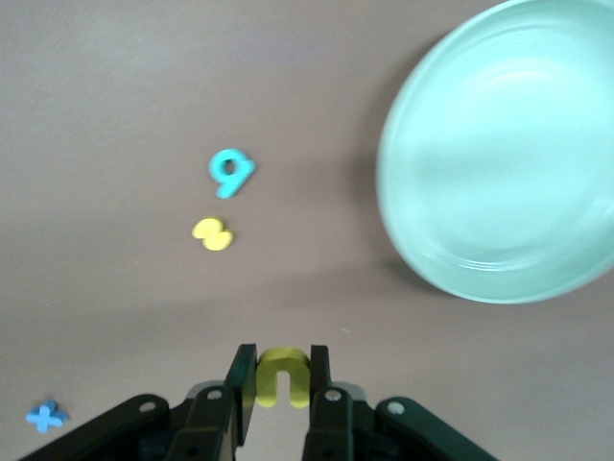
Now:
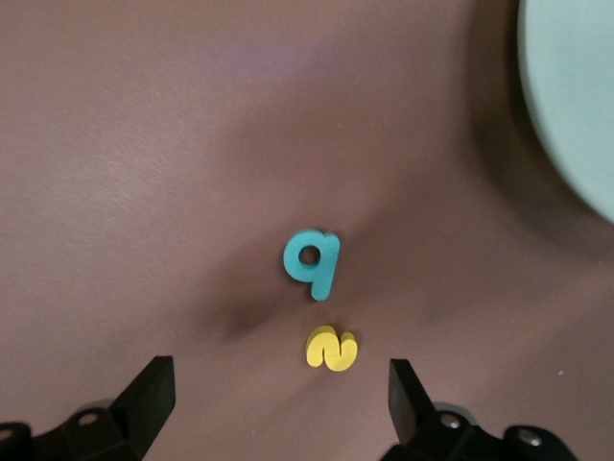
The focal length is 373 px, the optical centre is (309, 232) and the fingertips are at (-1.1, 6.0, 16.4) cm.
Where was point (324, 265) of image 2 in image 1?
[236, 177]
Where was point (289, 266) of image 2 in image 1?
[211, 165]
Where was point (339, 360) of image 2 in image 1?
[212, 242]
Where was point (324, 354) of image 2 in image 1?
[205, 234]
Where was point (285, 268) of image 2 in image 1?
[208, 165]
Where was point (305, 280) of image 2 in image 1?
[218, 181]
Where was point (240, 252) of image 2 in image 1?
[188, 140]
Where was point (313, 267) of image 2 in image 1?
[228, 174]
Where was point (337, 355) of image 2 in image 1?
[213, 238]
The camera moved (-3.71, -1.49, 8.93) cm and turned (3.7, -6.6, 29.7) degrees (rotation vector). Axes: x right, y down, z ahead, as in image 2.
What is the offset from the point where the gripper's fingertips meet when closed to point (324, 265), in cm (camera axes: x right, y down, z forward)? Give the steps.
In image 1: (236, 177)
Lens distortion: small
Without the rotation = (236, 177) rotated by (-3.7, 6.6, -29.7) degrees = (267, 233)
Shift in x = 267 - 324 = -57 px
Pixels from centre = 267 - 309 = -42 px
Depth = (focal length * move right - pixels from centre * move ahead) / shift = (373 * (-3.71) - (-42) * 8.93) / (-57) = (-1383.83 - (-375.06)) / (-57) = -1008.77 / (-57) = 17.7 cm
Right of the camera = (x - centre x) * depth / focal length = (324 - 309) * 17.7 / 373 = 0.7 cm
Down from the camera = (y - centre y) * depth / focal length = (265 - 232) * 17.7 / 373 = 1.6 cm
From the fingertips = (right, down, depth) - fingertips = (0.7, 1.6, 17.7) - (-1.1, 6.0, 16.4) = (1.8, -4.4, 1.3) cm
Would closing now pinch that exact spot? no
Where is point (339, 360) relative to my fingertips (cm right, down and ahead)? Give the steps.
In image 1: (212, 242)
Lens distortion: small
Without the rotation = (212, 242) rotated by (-3.7, 6.6, -29.7) degrees = (278, 300)
Shift in x = 278 - 339 = -61 px
Pixels from centre = 278 - 309 = -31 px
Depth = (focal length * move right - pixels from centre * move ahead) / shift = (373 * (-3.71) - (-31) * 8.93) / (-61) = (-1383.83 - (-276.83)) / (-61) = -1107 / (-61) = 18.1 cm
Right of the camera = (x - centre x) * depth / focal length = (339 - 309) * 18.1 / 373 = 1.5 cm
Down from the camera = (y - centre y) * depth / focal length = (360 - 232) * 18.1 / 373 = 6.2 cm
From the fingertips = (right, down, depth) - fingertips = (1.5, 6.2, 18.1) - (-1.1, 6.0, 16.4) = (2.6, 0.2, 1.7) cm
Would closing now pinch that exact spot? no
